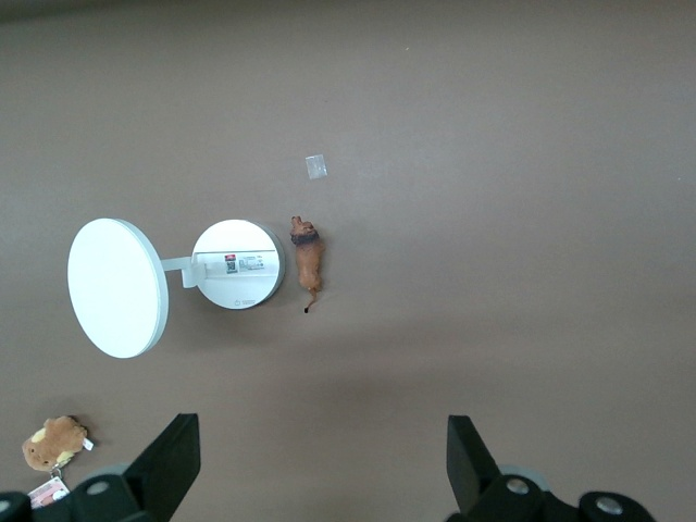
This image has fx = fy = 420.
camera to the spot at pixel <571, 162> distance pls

Roughly 545mm.

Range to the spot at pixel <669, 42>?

Roughly 527mm.

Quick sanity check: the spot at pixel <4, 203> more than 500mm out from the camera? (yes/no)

Yes.

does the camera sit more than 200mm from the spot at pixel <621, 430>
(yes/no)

Yes.

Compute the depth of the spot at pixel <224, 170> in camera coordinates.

Roughly 574mm.

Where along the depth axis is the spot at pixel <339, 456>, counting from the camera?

Roughly 591mm.

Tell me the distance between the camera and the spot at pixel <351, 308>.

Roughly 576mm.

